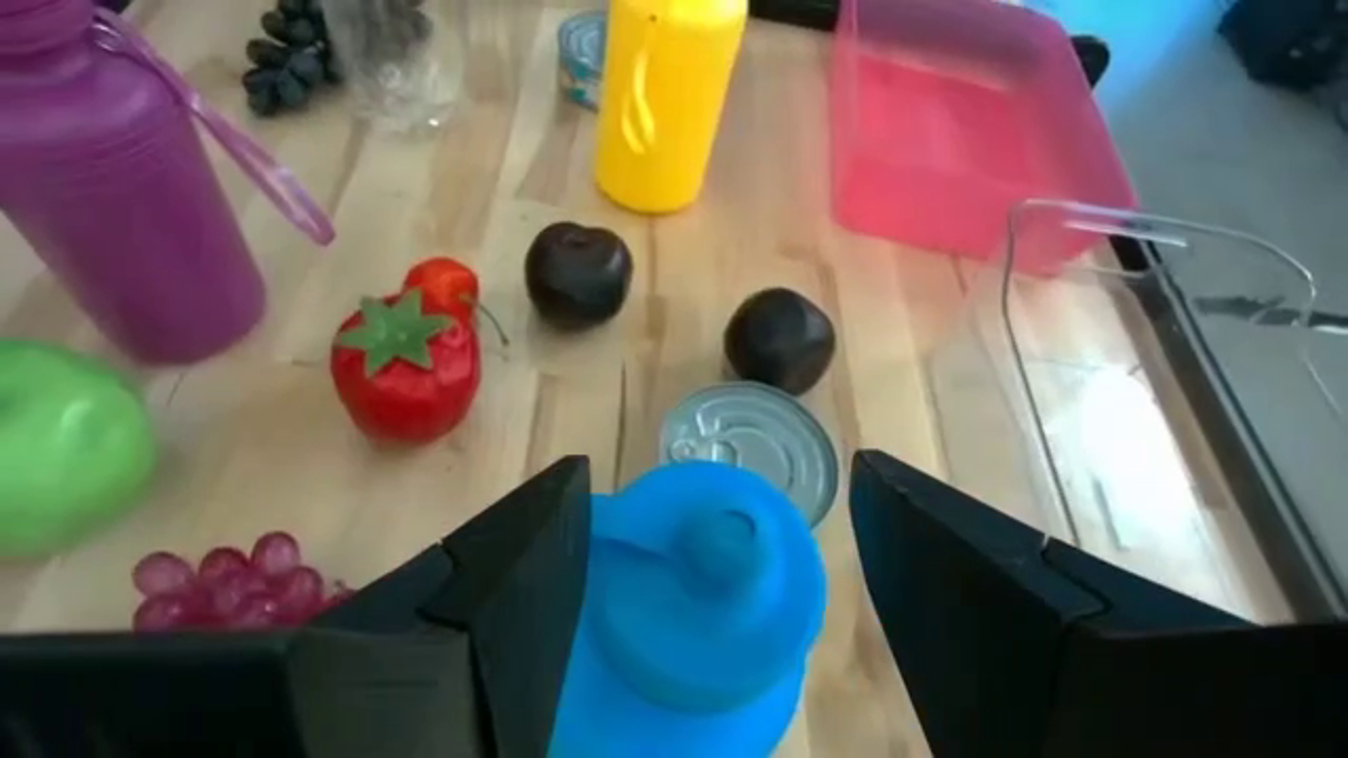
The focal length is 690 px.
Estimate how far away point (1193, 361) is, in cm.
43.7
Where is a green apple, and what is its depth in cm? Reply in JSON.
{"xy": [76, 432], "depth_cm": 24.4}
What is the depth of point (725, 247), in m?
0.440
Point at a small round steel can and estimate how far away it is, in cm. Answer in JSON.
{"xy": [742, 424], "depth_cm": 33.1}
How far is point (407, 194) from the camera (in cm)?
41.8
